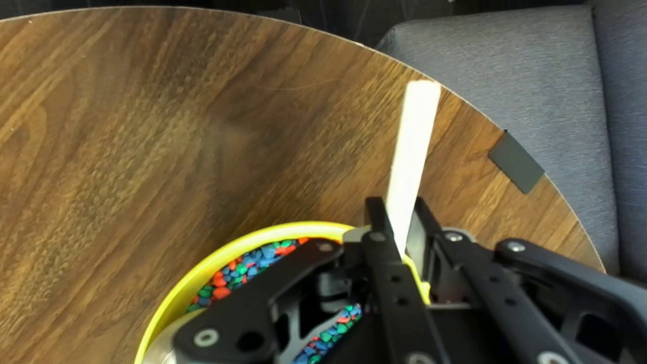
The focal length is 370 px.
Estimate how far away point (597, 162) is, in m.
1.065
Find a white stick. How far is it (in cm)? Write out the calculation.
Position in the image: (423, 90)
Edges: (392, 163), (422, 170)
Size in the image = √((422 − 392)² + (170 − 163)²) = 31 px
Real size ≈ 1.2 cm
Distance from the camera = focal length × real size / size in the image = 370 × 1.2 / 31 = 14.3 cm
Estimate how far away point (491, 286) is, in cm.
9.4
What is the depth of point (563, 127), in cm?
103.8
